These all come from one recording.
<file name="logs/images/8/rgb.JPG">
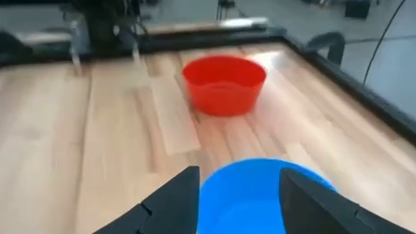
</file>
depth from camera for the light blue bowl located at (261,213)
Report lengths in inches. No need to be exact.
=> 11 inches
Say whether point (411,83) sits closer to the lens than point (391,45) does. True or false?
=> True
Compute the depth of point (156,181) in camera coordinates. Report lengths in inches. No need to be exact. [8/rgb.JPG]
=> 12 inches
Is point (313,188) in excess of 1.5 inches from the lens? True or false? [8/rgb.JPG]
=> True
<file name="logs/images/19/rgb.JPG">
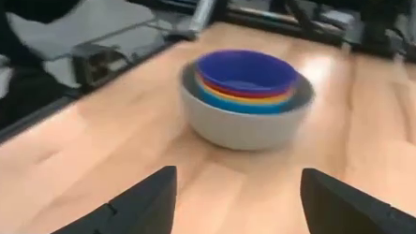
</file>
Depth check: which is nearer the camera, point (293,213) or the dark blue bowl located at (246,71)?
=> Point (293,213)
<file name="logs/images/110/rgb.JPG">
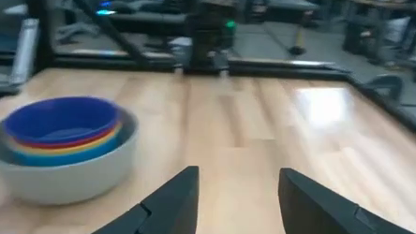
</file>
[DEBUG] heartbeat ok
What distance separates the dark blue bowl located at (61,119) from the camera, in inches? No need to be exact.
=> 15 inches
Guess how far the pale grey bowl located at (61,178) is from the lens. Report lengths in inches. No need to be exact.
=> 11 inches
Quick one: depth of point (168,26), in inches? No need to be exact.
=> 43 inches
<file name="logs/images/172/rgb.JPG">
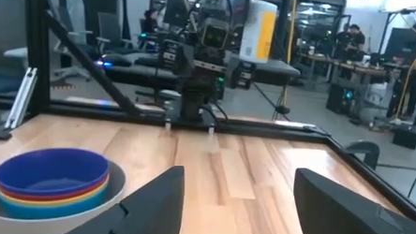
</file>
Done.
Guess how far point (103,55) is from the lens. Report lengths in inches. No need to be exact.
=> 48 inches
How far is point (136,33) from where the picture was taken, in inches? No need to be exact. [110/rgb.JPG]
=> 45 inches
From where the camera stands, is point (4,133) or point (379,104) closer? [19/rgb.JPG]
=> Point (4,133)
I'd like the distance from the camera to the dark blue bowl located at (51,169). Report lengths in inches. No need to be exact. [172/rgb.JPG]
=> 15 inches
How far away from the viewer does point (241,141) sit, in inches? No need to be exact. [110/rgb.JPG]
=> 18 inches
